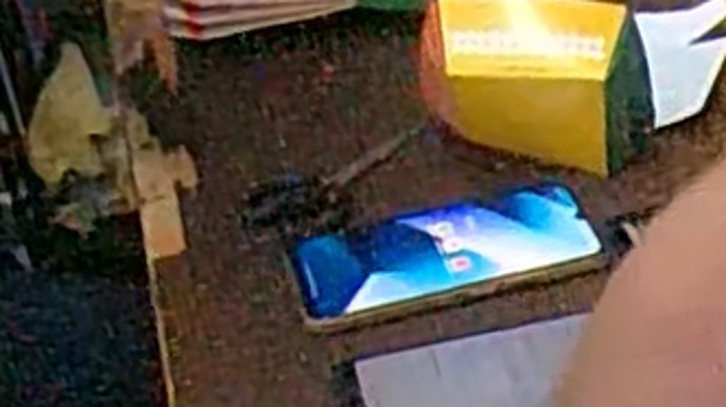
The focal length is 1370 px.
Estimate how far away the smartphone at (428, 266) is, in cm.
76.0
